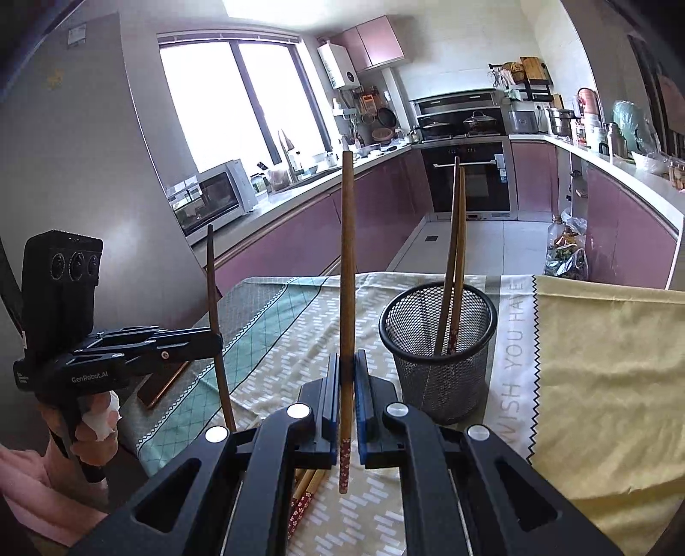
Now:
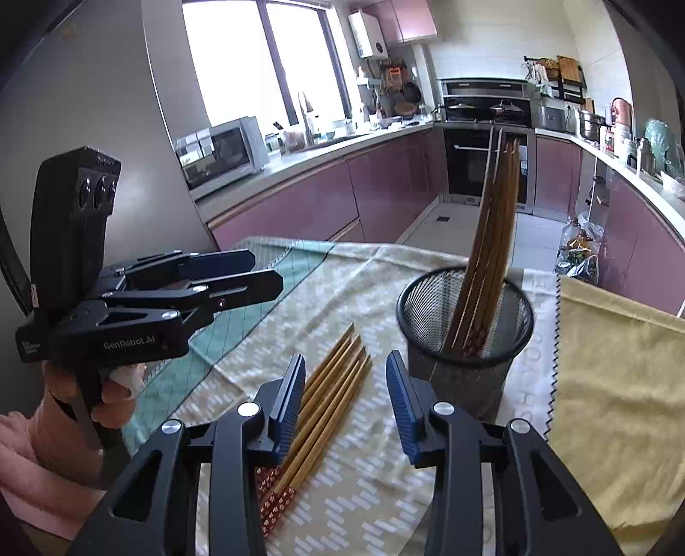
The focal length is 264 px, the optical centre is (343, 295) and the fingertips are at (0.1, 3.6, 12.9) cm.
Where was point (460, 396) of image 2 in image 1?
[443, 393]
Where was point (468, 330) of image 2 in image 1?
[445, 336]
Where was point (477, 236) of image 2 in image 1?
[450, 250]
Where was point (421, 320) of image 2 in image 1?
[405, 335]
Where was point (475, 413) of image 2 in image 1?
[463, 409]
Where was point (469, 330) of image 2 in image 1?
[446, 337]
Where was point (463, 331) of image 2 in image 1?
[439, 338]
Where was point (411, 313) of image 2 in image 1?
[394, 329]
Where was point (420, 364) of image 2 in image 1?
[410, 371]
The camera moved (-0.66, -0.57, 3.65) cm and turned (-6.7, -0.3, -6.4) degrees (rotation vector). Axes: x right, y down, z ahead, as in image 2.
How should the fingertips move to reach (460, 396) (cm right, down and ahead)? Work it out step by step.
Match in image 1: (443, 393)
Lens distortion: too large to triangulate
Estimated depth ≈ 15.0 cm
Right of the camera ≈ 7.6 cm
Down from the camera ≈ 6.5 cm
Offset = (right, down, depth) − fingertips = (7.6, 6.5, 15.0) − (0.1, 3.6, 12.9) = (7.5, 2.9, 2.1) cm
Would closing now pinch that exact spot? no
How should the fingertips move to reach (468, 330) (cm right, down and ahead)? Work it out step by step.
Match in image 1: (445, 336)
Lens distortion: too large to triangulate
Estimated depth ≈ 16.9 cm
Right of the camera ≈ 8.8 cm
Down from the camera ≈ 2.4 cm
Offset = (right, down, depth) − fingertips = (8.8, 2.4, 16.9) − (0.1, 3.6, 12.9) = (8.7, -1.2, 4.0) cm
Would closing now pinch that exact spot? no
